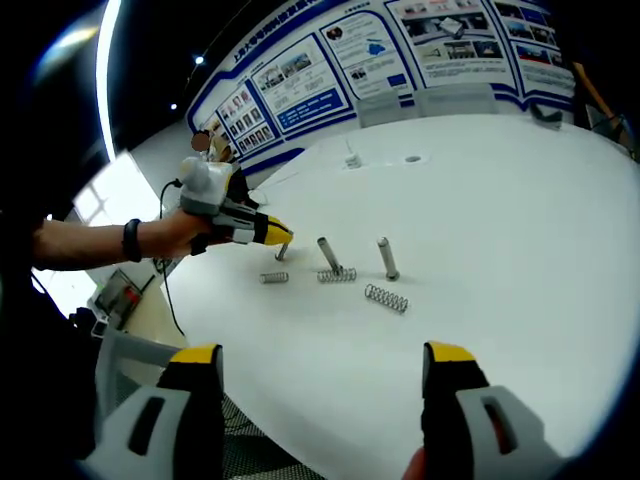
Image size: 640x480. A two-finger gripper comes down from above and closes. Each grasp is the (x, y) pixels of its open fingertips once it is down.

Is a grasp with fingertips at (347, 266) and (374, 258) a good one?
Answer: No

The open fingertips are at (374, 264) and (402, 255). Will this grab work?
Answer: Yes

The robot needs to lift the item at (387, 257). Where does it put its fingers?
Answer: [[381, 268], [395, 253]]

